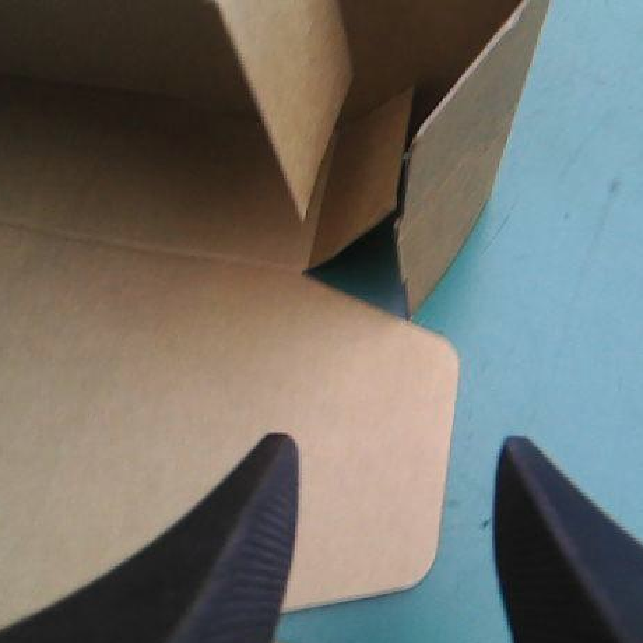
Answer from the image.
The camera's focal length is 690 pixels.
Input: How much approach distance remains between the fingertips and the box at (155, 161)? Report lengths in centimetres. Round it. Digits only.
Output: 32
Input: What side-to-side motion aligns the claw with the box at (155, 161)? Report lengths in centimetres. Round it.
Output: left by 14
